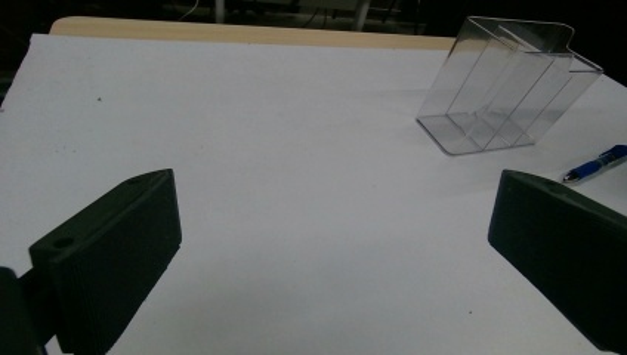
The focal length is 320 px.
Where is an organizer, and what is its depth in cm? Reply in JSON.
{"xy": [503, 89], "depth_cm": 26.1}
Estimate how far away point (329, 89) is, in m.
0.344
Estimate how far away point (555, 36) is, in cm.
31.2
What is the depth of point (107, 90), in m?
0.271
